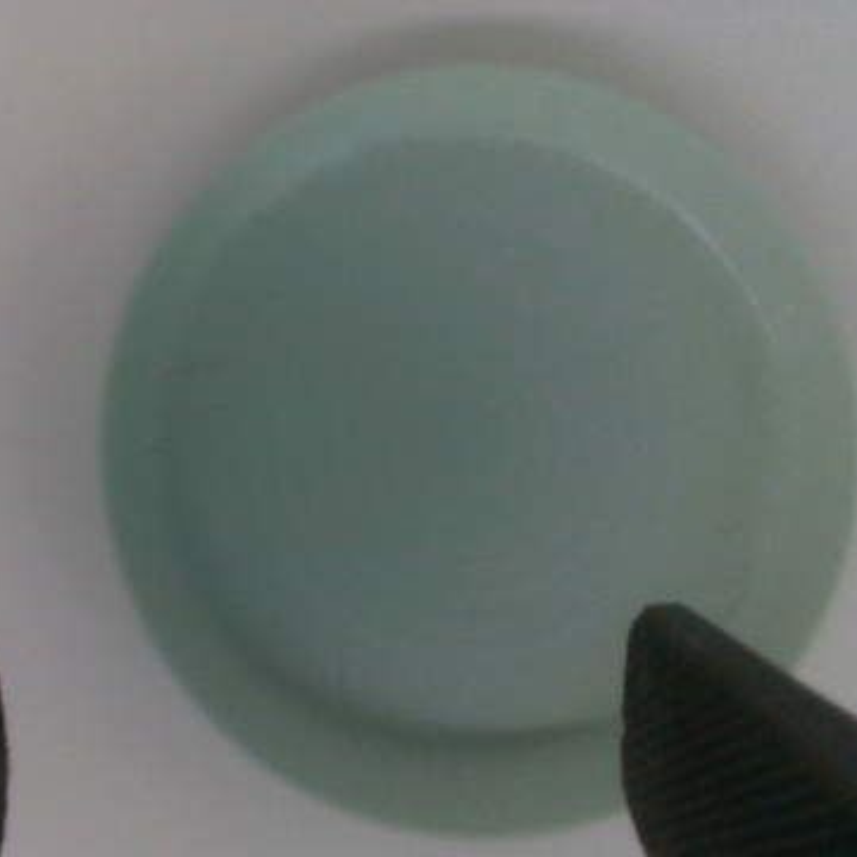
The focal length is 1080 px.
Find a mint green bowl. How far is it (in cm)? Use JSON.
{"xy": [479, 405], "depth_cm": 27.9}
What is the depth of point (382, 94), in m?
0.280
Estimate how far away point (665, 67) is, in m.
0.292
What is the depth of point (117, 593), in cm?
27.0
